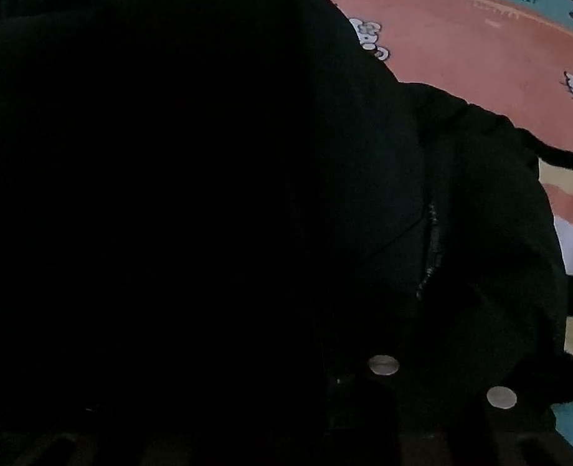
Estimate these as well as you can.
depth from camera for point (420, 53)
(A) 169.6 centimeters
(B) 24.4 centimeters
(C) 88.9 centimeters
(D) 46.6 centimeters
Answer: D
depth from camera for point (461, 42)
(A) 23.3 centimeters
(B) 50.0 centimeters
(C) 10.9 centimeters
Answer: B
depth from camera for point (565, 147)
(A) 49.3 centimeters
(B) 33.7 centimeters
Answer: B
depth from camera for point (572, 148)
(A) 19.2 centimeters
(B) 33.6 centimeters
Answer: B
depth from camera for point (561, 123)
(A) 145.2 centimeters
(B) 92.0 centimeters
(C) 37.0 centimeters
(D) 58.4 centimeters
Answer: C
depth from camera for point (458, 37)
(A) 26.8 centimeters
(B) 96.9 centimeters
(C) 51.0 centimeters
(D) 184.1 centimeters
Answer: C
